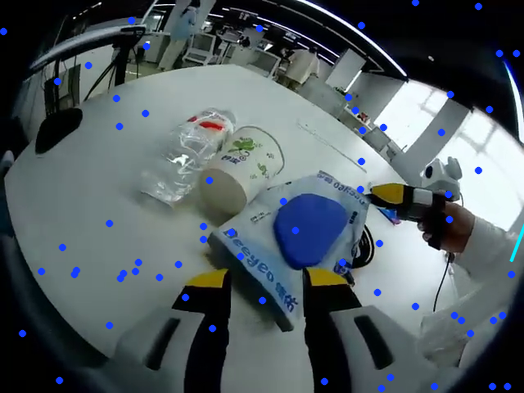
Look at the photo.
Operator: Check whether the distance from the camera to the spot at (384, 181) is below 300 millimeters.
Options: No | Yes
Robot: No
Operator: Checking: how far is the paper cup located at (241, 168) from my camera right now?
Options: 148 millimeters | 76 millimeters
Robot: 148 millimeters
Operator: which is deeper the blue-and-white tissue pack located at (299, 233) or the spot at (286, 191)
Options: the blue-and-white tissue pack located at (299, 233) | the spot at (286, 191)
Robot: the spot at (286, 191)
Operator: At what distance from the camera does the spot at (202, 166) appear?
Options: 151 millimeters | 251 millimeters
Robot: 151 millimeters
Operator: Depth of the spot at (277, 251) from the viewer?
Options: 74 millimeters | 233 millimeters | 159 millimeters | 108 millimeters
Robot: 159 millimeters
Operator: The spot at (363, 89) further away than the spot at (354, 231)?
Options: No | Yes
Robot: Yes
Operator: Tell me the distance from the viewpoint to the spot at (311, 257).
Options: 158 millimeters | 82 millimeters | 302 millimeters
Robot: 158 millimeters
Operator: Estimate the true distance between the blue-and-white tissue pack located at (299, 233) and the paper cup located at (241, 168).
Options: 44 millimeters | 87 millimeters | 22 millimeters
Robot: 87 millimeters
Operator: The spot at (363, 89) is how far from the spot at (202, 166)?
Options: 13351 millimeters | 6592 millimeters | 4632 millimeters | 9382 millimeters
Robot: 6592 millimeters
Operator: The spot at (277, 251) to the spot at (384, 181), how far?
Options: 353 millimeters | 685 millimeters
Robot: 685 millimeters
